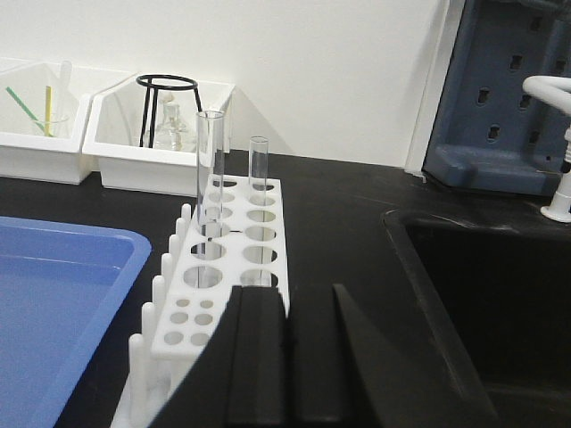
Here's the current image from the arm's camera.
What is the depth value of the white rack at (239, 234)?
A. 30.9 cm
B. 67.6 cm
A.
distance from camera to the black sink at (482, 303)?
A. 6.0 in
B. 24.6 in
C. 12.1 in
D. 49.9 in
B.
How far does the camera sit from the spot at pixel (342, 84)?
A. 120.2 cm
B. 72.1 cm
B.
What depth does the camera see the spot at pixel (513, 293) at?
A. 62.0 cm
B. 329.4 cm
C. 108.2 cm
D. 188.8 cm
A.
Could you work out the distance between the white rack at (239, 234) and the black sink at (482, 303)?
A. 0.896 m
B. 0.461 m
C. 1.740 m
B.
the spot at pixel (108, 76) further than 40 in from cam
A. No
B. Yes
A.
